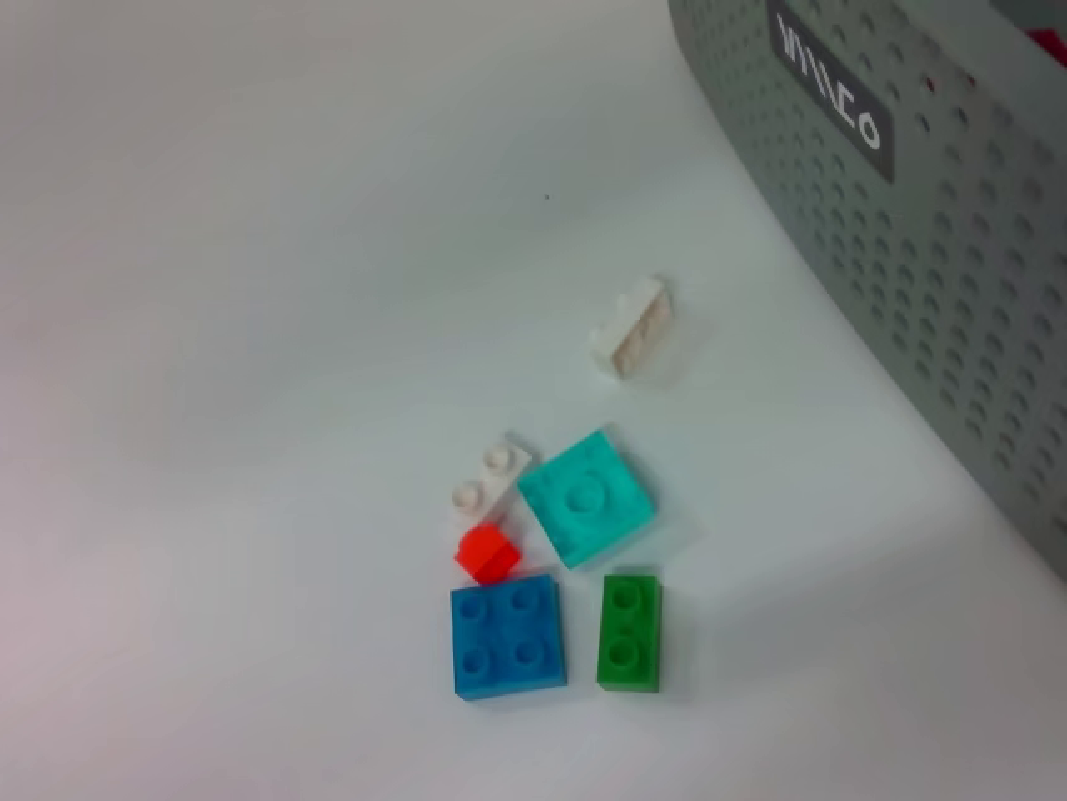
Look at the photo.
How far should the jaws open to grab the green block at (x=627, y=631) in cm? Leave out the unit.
1.7
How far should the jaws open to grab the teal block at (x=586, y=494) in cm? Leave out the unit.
3.3
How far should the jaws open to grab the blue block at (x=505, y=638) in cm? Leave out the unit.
3.2
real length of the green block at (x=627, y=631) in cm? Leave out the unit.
3.3
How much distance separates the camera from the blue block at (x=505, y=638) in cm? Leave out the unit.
29.3
